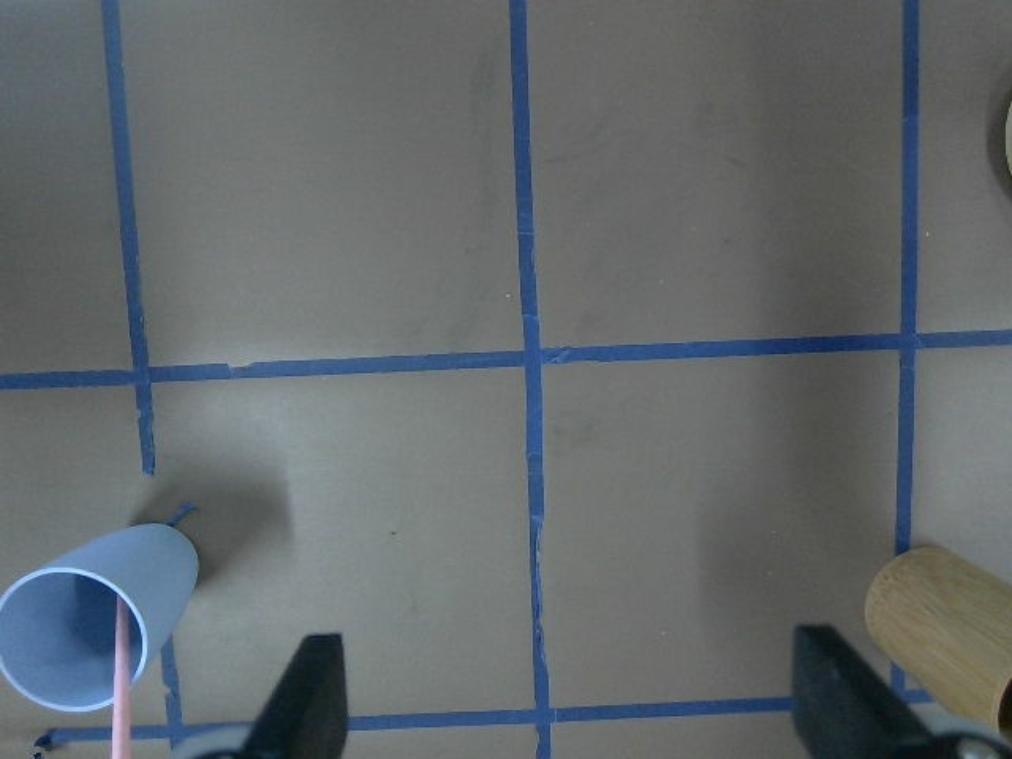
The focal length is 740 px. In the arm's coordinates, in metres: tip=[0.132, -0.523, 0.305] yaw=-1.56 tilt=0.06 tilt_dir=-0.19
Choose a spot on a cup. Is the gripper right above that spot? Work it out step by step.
Cup: pixel (152, 570)
Where the gripper would land: (524, 444)
Offset right in the picture ≈ -0.211 m
Offset up in the picture ≈ -0.056 m
Picture right, in the arm's axes = (cos(yaw), sin(yaw)) = (cos(-1.56), sin(-1.56)) = (0.011, -1.000)
Picture up, in the arm's axes = (-sin(yaw), cos(yaw)) = (1.000, 0.011)
Move = offset right * picture right + offset up * picture up = -0.211 * (0.011, -1.000) + (-0.056) * (1.000, 0.011) = (-0.058, 0.210) m
New position = tip + move = (0.132, -0.523) + (-0.058, 0.210) = (0.074, -0.313) m
Length of the move = sqrt((-0.058)^2 + 0.210^2) = 0.218 m
Lined up (within 0.02 m)? 0.218 >= 0.02, so no
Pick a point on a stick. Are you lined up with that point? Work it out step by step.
Stick: pixel (117, 696)
Where the gripper would land: (524, 444)
Offset right in the picture ≈ -0.209 m
Offset up in the picture ≈ -0.106 m
Picture right, in the arm's axes = (cos(yaw), sin(yaw)) = (cos(-1.56), sin(-1.56)) = (0.011, -1.000)
Picture up, in the arm's axes = (-sin(yaw), cos(yaw)) = (1.000, 0.011)
Move = offset right * picture right + offset up * picture up = -0.209 * (0.011, -1.000) + (-0.106) * (1.000, 0.011) = (-0.108, 0.208) m
New position = tip + move = (0.132, -0.523) + (-0.108, 0.208) = (0.024, -0.315) m
Length of the move = sqrt((-0.108)^2 + 0.208^2) = 0.234 m
Lined up (within 0.02 m)? 0.234 >= 0.02, so no
